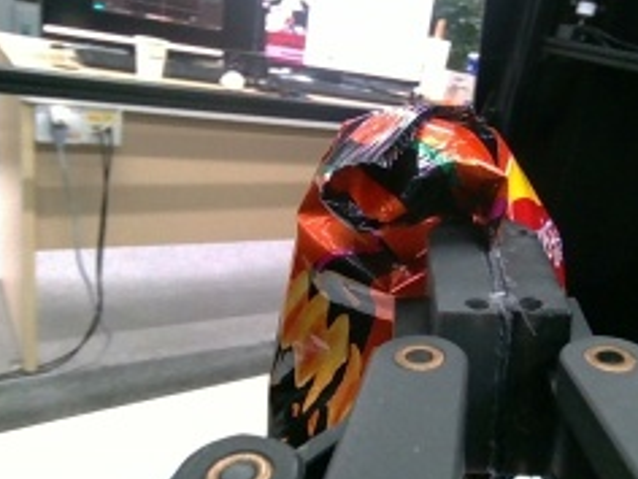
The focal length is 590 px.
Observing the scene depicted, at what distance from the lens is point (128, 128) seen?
146.1 cm

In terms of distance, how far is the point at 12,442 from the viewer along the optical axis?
44.8 centimetres

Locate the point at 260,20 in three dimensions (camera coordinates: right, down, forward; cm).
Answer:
(-17.2, -69.0, 192.7)

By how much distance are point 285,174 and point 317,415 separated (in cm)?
164.5

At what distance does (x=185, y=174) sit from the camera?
1.589m

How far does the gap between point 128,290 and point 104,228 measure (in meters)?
0.649

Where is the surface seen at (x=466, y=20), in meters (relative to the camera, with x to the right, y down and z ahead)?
(0.556, -0.823, 2.163)

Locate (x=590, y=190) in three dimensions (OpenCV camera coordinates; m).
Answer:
(0.696, -0.127, 1.418)

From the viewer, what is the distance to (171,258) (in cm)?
238.7

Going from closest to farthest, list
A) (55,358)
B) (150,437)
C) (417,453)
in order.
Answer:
(417,453)
(150,437)
(55,358)

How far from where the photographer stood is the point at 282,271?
241.2cm

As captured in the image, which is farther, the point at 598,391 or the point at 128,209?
the point at 128,209

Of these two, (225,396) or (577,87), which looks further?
(577,87)

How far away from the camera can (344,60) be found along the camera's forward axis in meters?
2.073

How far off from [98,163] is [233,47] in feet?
2.181

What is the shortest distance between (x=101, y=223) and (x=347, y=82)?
1004 millimetres

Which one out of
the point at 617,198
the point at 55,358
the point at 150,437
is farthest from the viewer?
the point at 55,358

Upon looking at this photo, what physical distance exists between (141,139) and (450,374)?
150.0 centimetres

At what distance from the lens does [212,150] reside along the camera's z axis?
1605 mm

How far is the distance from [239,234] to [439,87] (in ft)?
3.197

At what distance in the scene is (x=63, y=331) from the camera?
166.4cm

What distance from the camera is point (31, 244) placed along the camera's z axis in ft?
4.753

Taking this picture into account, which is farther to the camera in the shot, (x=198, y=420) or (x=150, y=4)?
(x=150, y=4)
